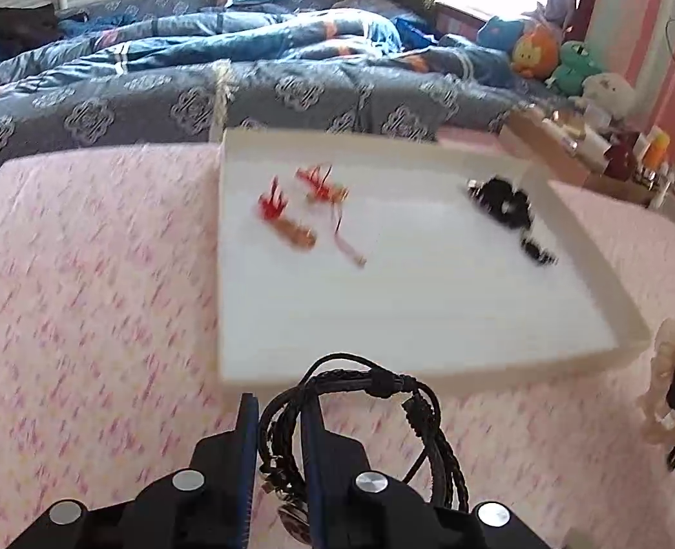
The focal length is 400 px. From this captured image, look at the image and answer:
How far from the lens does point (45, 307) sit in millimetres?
206

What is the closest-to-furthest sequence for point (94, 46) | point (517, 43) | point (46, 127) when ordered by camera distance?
point (46, 127)
point (94, 46)
point (517, 43)

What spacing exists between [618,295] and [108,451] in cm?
39.5

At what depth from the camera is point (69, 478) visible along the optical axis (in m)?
0.14

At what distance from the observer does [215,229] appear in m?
0.28

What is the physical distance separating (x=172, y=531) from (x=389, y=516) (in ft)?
0.13

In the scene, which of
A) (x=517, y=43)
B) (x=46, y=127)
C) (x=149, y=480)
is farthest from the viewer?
(x=517, y=43)

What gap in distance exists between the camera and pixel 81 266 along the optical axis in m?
0.23

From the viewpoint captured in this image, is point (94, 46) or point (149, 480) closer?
point (149, 480)

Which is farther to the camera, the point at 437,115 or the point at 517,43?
the point at 517,43

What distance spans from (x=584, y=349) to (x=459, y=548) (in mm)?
273

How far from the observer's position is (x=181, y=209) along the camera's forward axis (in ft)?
0.95

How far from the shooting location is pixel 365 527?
6.5 centimetres

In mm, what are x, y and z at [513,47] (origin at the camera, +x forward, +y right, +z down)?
(1195, 674, -832)

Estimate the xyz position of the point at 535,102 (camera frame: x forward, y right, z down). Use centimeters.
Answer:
(82.9, 49.6, -42.2)

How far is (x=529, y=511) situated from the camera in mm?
178

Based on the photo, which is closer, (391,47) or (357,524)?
(357,524)

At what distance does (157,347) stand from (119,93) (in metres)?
0.52

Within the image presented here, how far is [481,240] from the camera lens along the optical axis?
33.1cm

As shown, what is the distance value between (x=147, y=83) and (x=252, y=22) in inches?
33.23

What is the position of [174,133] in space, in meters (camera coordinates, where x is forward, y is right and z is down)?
(0.581, -0.256, -0.234)

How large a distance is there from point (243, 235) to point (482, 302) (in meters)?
0.18

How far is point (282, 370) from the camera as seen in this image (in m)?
0.21
